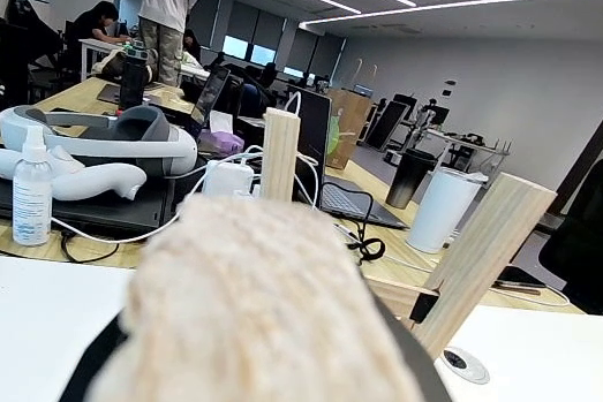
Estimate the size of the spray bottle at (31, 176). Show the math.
Physical size ≈ 13.2 cm
Endpoints: (31, 127), (31, 245)
Size in the image = 245 - 127 = 118 px
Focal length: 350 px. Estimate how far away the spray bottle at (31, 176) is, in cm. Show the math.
Depth = focal length × physical size / size in the image = 350 × 13.2 / 118 = 39.2 cm
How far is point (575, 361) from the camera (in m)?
0.496
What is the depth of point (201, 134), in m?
0.963
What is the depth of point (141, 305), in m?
0.070
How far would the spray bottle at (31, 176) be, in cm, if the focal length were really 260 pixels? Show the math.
Depth = focal length × physical size / size in the image = 260 × 13.2 / 118 = 29.1 cm
